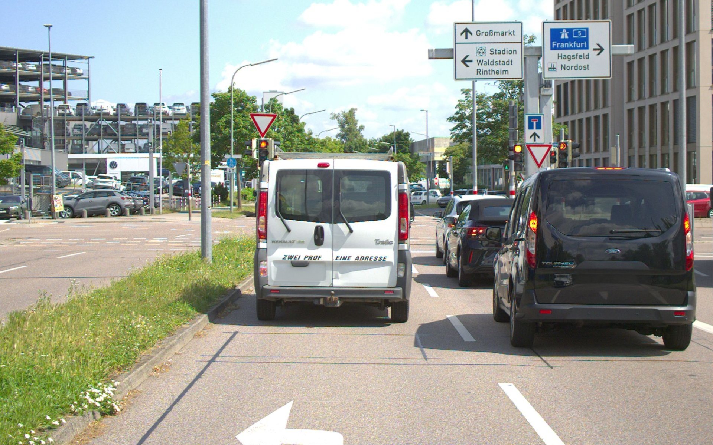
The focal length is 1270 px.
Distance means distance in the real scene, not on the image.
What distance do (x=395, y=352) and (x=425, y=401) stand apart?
3.02 metres

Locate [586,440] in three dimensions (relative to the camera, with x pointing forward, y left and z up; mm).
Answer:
(8111, -1480, -1410)

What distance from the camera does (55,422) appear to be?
24.7 feet

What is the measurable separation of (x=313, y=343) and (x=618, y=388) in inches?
150

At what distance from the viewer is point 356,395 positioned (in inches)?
385

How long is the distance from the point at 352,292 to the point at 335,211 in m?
0.95

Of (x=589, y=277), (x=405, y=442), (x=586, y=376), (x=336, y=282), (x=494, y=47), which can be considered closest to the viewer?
(x=405, y=442)

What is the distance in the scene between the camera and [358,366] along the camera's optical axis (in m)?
11.5

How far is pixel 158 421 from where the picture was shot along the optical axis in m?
8.65

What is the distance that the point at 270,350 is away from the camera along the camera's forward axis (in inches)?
499

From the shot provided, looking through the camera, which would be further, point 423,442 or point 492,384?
point 492,384

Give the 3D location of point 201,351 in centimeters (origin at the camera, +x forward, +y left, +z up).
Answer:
(1248, 150, -130)

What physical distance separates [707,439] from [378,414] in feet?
7.42

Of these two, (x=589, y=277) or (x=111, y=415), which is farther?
(x=589, y=277)

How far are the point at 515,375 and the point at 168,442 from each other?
411 centimetres

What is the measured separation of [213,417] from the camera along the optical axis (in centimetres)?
883

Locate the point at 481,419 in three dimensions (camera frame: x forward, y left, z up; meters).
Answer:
(8.81, -0.88, -1.39)

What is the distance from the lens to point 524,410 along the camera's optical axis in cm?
920

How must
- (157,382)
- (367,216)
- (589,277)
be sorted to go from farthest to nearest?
1. (367,216)
2. (589,277)
3. (157,382)

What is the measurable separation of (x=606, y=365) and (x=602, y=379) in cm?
101

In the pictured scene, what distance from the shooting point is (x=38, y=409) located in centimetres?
729

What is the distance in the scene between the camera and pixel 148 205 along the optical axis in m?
77.2
